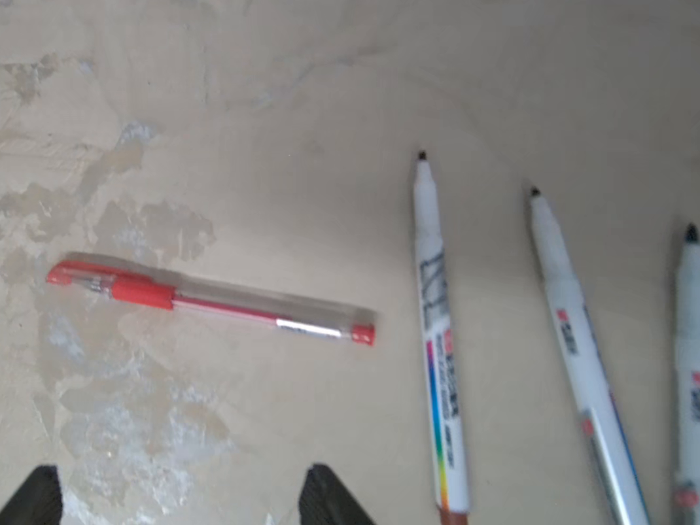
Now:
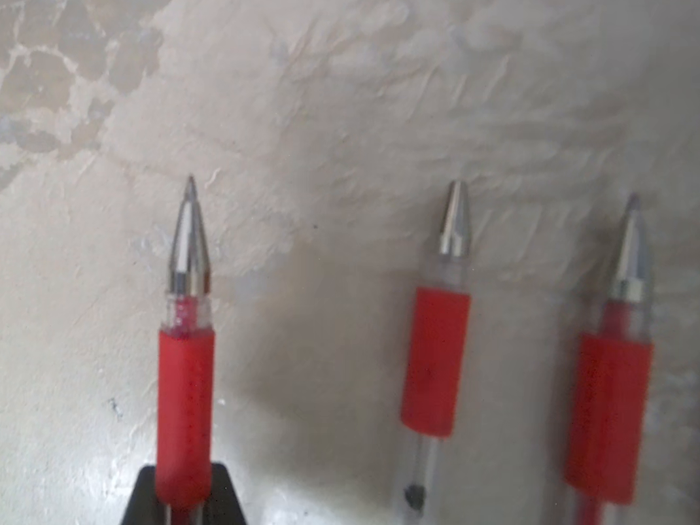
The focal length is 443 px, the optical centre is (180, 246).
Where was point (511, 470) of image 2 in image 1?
out of view
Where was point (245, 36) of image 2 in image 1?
[249, 502]
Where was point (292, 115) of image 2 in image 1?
out of view
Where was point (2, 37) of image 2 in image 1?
[76, 435]
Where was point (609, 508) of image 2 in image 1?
out of view
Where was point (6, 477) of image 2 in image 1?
out of view
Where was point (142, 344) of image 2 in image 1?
out of view
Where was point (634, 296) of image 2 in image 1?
out of view
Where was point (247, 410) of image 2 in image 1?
out of view
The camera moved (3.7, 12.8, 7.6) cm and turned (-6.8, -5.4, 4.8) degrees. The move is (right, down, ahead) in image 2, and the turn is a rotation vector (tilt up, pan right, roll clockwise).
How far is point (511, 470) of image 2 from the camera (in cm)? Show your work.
Same point in image 1: out of view, so can't triangulate
Estimated depth ≈ 9.9 cm
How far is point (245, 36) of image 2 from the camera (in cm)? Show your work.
Same point in image 1: (249, 502)
Lens distortion: small, but non-square pixels can throw off triangulation
Estimated depth ≈ 11.9 cm
